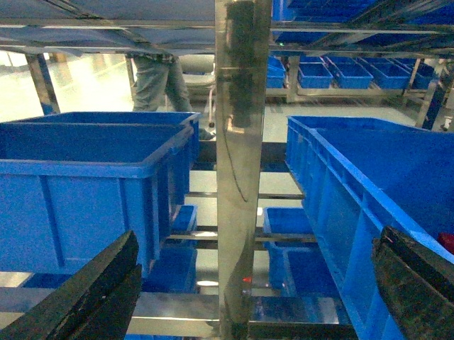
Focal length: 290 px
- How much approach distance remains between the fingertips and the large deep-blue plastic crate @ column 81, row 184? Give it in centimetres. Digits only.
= 23.3
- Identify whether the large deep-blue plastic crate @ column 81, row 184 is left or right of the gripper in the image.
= left
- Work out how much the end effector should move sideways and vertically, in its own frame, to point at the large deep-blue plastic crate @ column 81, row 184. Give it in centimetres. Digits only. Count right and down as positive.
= -20.2, 12.3
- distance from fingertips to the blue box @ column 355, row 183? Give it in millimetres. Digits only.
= 279
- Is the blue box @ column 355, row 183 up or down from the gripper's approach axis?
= down
